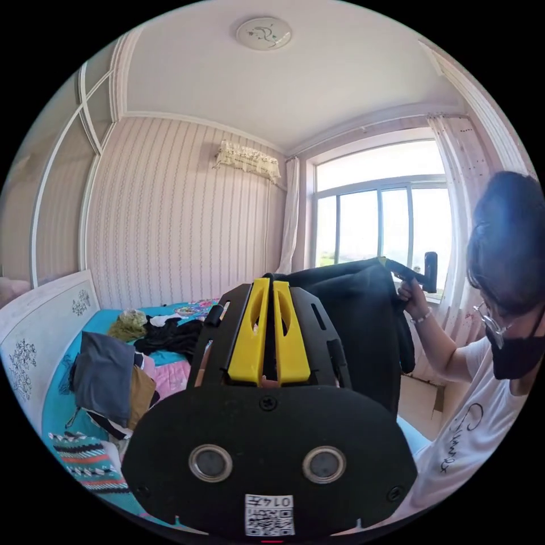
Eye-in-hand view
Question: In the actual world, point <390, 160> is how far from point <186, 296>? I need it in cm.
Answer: 350

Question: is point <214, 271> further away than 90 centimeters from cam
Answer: yes

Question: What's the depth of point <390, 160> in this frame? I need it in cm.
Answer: 157

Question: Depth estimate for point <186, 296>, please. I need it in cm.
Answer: 194

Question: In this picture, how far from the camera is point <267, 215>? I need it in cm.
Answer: 257

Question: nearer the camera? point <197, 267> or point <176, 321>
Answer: point <176, 321>

